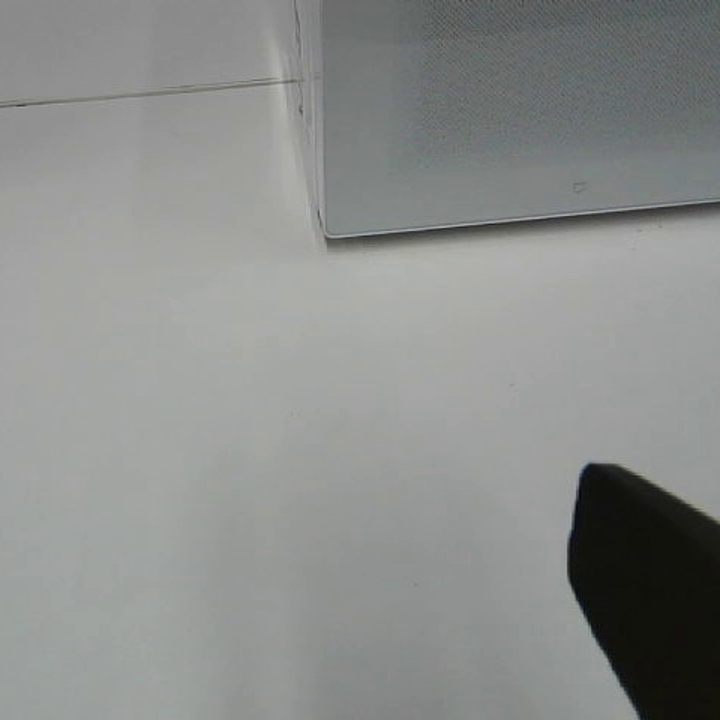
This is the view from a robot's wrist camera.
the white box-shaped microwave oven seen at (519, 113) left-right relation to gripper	right
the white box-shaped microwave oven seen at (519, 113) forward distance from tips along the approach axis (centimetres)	34.6
